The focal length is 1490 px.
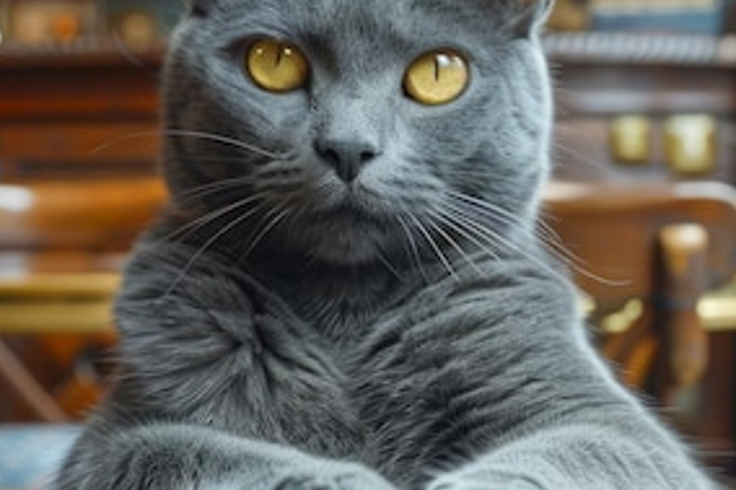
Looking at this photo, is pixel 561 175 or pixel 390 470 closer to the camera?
pixel 390 470

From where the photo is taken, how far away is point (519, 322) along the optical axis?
0.87 m

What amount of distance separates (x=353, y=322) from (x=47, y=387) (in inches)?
88.3

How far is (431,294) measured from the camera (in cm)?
88

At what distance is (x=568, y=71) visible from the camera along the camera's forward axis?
3046mm

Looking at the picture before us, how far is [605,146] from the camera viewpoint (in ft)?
10.3

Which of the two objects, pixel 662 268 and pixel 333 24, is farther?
pixel 662 268

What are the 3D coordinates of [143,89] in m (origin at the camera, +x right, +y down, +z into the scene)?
(-0.49, -0.34, 3.25)

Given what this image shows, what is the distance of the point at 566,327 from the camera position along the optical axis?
0.91 meters

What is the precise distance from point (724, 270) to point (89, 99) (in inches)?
83.3

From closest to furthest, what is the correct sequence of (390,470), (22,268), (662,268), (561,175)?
(390,470)
(662,268)
(22,268)
(561,175)

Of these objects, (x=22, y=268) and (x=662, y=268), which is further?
(x=22, y=268)

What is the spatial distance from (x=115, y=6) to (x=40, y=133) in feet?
16.2

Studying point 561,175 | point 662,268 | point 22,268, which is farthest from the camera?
point 561,175

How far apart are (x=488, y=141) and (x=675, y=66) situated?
7.53ft

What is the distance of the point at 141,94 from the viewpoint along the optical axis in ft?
10.7

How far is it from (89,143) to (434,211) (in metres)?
2.45

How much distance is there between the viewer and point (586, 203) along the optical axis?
1389 millimetres

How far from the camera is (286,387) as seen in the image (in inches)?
33.4

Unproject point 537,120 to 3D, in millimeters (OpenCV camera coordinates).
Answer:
(111, -82, 972)

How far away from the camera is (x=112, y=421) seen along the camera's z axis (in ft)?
2.87

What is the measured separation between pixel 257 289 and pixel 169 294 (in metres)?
0.05

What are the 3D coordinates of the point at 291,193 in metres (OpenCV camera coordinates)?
(-0.04, -0.03, 0.85)
